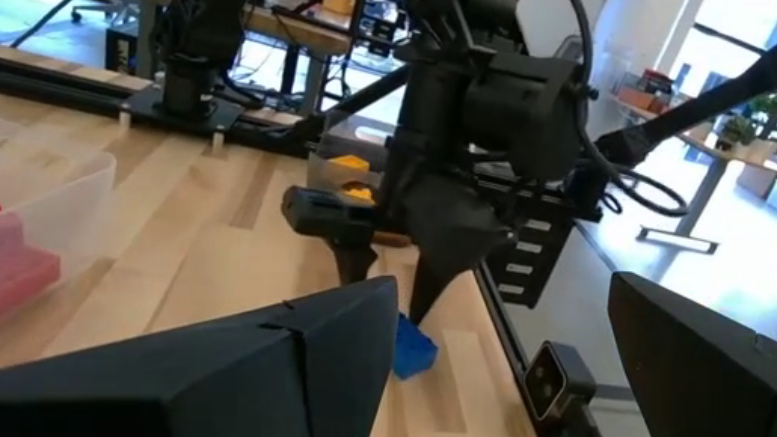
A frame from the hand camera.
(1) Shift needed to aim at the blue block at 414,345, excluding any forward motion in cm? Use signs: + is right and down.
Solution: (-4.6, +17.5)
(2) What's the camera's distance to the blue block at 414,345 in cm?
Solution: 38.3
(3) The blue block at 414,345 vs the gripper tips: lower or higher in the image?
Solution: lower
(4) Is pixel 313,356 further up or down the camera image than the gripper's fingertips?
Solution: down
